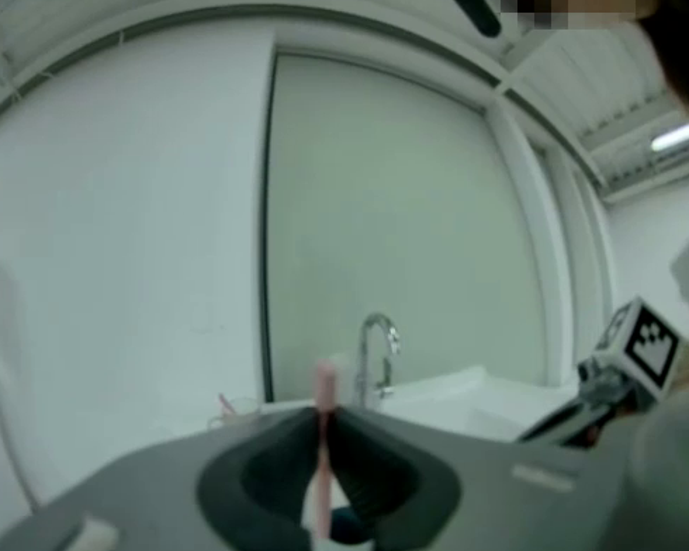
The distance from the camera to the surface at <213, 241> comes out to 46.8cm.
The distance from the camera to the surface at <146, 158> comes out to 44.7cm.
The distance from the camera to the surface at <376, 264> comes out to 74.7cm.
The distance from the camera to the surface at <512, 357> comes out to 90.1cm.
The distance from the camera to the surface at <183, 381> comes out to 38.0cm.
